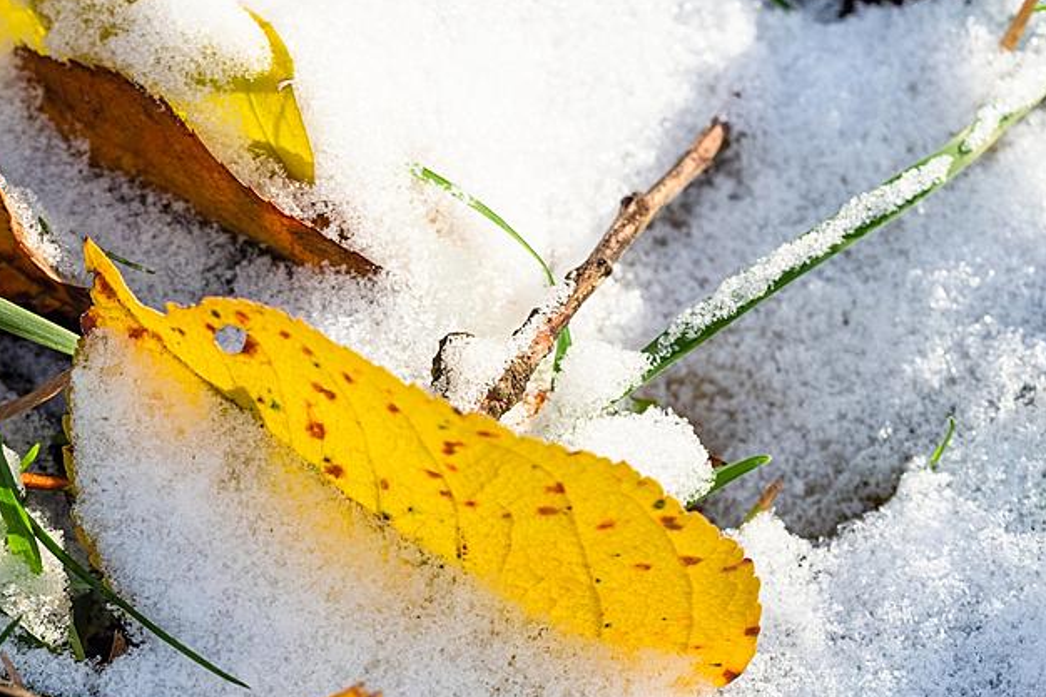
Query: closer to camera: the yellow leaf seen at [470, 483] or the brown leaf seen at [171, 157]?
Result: The yellow leaf is the nearer one.
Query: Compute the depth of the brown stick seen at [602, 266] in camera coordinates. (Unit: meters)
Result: I'd say 0.187 meters.
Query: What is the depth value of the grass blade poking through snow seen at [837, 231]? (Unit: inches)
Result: Roughly 7.4 inches.
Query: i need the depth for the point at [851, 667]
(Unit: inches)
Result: Roughly 6.9 inches from the viewpoint.
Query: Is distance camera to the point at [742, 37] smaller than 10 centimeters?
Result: nope
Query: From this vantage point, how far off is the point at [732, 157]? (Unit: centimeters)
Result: Around 20.3 centimeters.
